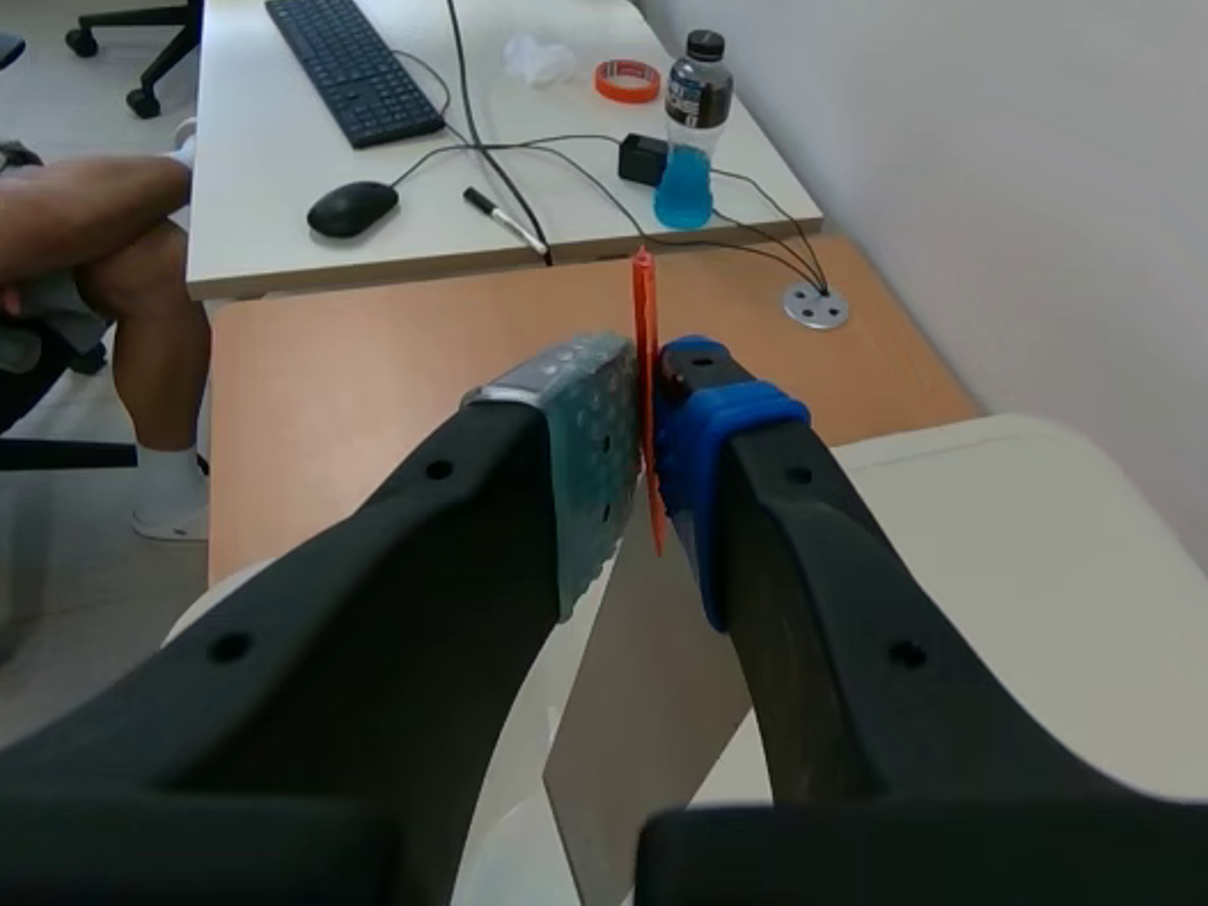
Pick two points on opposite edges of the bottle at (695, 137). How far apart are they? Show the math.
True span ≈ 22.6 cm
Endpoints: (685, 227), (707, 31)
Span in the image = √((707 − 685)² + (227 − 31)²) = 197 px
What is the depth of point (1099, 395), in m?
0.758
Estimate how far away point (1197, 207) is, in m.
0.641
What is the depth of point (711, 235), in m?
1.049
